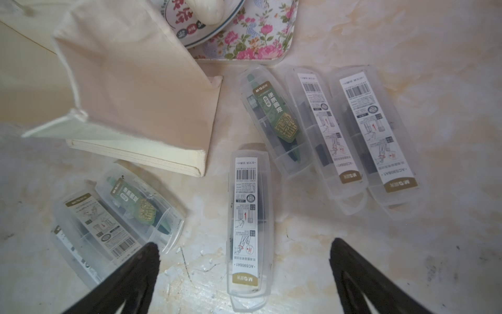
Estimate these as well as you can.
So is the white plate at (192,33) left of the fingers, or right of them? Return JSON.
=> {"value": "left"}
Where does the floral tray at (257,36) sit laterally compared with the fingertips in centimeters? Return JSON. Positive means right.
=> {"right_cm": 1.5}
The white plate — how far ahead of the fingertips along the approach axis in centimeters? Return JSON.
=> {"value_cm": 23.7}
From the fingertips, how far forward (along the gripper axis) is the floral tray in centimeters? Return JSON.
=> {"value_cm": 21.5}
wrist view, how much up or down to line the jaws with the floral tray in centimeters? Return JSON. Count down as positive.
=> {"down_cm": -11.1}
